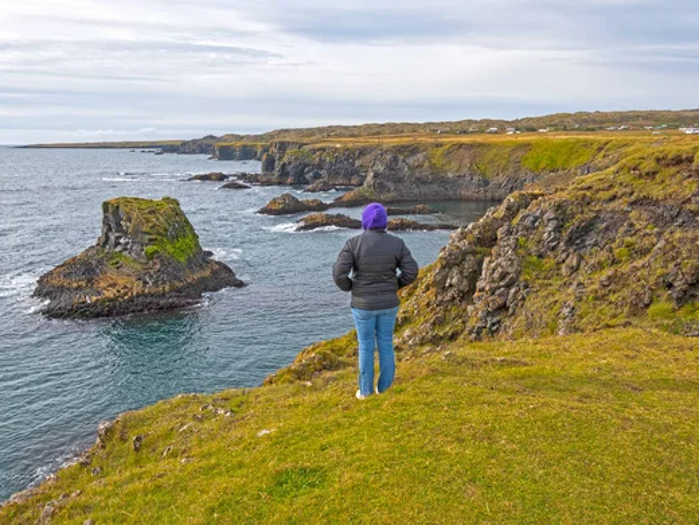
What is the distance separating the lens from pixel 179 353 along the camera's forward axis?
4994 cm

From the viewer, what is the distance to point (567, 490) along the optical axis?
36.3ft

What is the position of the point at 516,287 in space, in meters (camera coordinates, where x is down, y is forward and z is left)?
(1.53, 34.14, -10.24)

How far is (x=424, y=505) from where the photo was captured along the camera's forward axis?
10.8 m

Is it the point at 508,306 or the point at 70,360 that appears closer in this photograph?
the point at 508,306

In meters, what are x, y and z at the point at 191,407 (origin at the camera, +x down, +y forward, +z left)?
(6.00, 22.77, 6.56)

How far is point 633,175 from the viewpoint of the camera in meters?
40.7

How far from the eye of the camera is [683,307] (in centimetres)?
2652

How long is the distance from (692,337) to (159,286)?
183ft

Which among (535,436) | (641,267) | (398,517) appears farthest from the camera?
(641,267)

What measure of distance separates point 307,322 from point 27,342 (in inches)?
1054

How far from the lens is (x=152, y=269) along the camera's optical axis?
66493 mm

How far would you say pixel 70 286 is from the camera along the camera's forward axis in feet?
212

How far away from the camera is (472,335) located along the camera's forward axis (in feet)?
110

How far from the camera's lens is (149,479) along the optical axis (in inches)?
577

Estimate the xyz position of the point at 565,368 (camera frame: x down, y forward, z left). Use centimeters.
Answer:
(365, 1928, -745)

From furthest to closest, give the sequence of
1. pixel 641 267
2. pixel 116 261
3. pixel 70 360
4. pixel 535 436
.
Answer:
pixel 116 261, pixel 70 360, pixel 641 267, pixel 535 436

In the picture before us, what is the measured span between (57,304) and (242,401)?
160 ft

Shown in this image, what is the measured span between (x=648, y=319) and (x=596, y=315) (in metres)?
2.63

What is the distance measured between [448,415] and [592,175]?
1449 inches

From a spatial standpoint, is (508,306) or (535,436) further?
(508,306)

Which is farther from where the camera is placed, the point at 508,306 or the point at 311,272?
the point at 311,272

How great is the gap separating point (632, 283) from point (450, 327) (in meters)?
10.5
